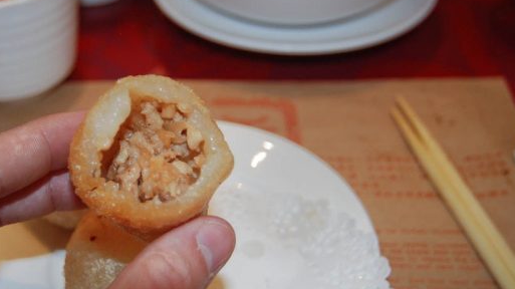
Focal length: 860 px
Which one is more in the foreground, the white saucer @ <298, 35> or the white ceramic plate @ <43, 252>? The white ceramic plate.
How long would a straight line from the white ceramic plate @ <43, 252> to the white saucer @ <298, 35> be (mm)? Approximately 182 millimetres.
